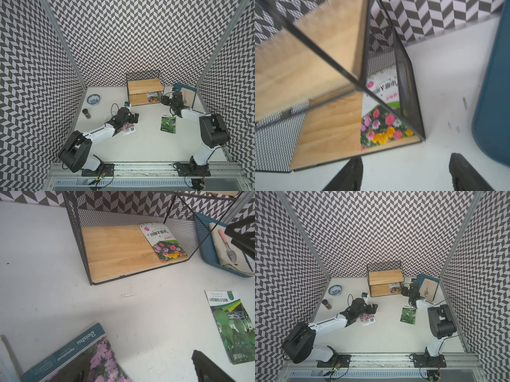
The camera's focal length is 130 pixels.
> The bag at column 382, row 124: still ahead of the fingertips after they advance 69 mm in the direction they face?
yes
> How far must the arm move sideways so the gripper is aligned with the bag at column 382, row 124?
19 mm left
